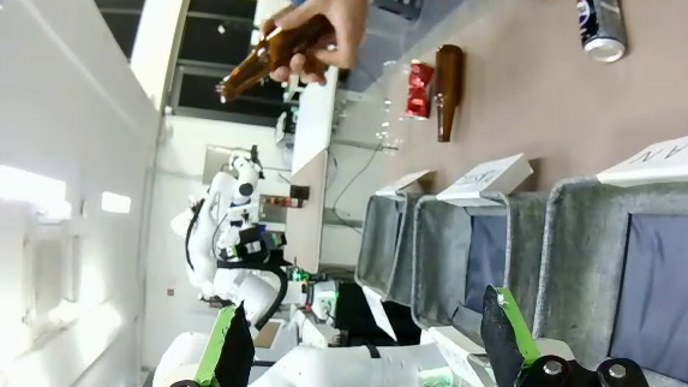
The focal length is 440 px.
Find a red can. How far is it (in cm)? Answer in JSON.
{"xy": [419, 89], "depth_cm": 81.6}
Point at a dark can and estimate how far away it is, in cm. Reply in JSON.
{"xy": [599, 16], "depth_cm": 38.7}
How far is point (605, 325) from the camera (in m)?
0.39
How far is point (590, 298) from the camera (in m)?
0.40
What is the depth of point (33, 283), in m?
2.37
